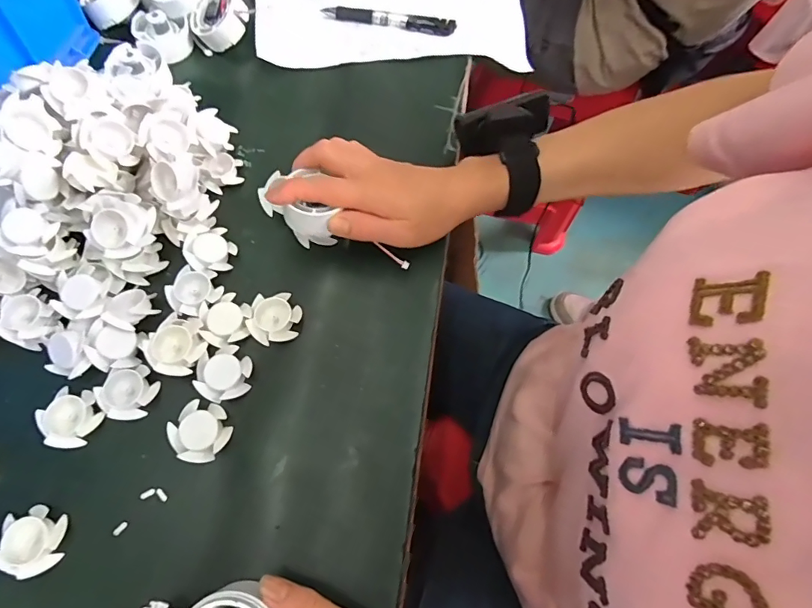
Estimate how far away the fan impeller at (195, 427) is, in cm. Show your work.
Opposite edges: (176, 455), (223, 408)
True size: about 4.6 cm
Size in the image = sqrt((223 - 176)^2 + (455 - 408)^2) = 66 px
Focal length: about 450 px
Distance from the camera = focal length * true size / size in the image = 450 * 4.6 / 66 = 31.4 cm
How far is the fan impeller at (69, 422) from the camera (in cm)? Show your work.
Opposite edges: (34, 416), (104, 416)
True size: about 4.9 cm
Size in the image = 104 - 34 = 70 px
Distance from the camera = focal length * true size / size in the image = 450 * 4.9 / 70 = 31.5 cm
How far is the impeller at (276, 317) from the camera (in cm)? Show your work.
Opposite edges: (244, 317), (302, 317)
True size: about 4.4 cm
Size in the image = 302 - 244 = 58 px
Distance from the camera = focal length * true size / size in the image = 450 * 4.4 / 58 = 34.1 cm
